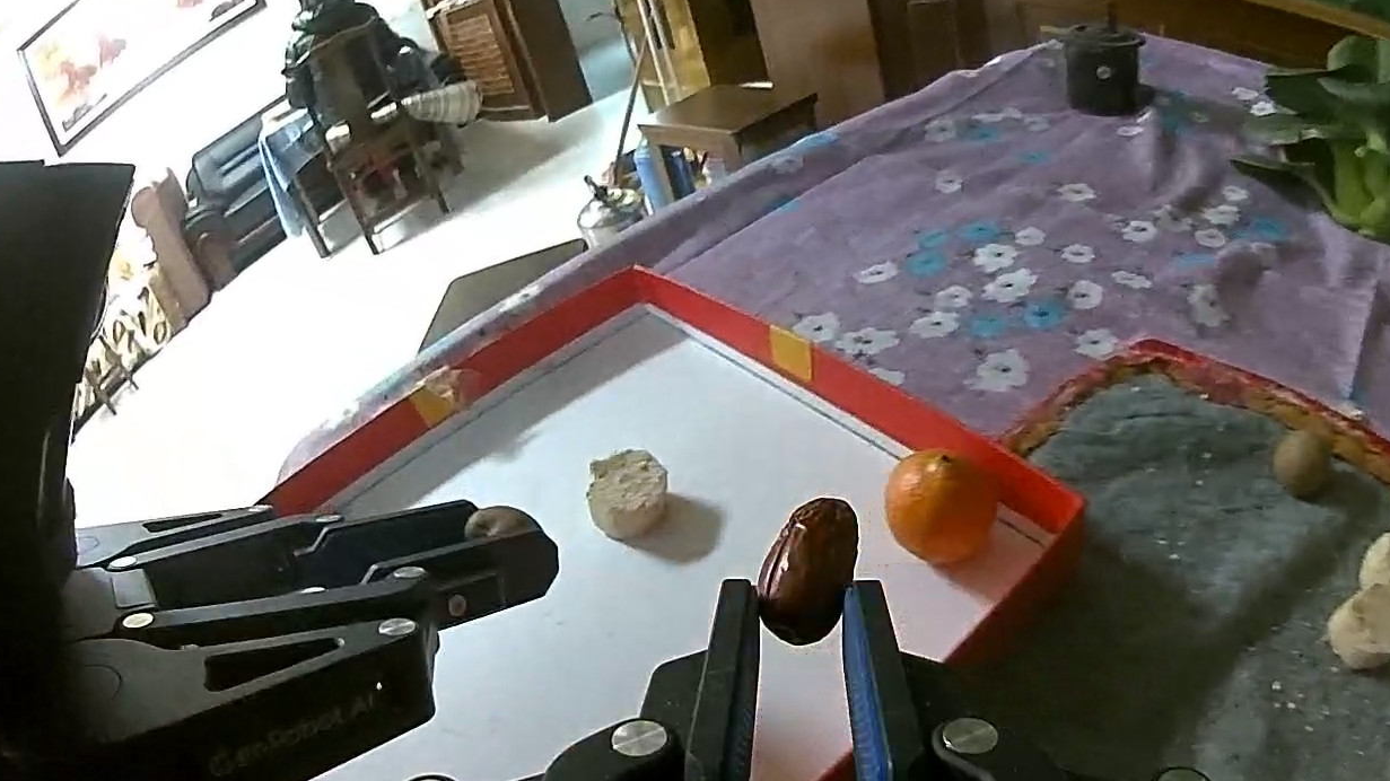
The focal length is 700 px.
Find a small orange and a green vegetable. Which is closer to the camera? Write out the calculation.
Small orange: at (940, 499), depth ~ 19.3 cm
Green vegetable: at (1322, 142), depth ~ 29.1 cm
Compare the depths: 19.3 < 29.1
Closer to the camera: small orange
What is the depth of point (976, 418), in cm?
26.6
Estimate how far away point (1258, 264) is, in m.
0.293
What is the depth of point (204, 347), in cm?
253.2
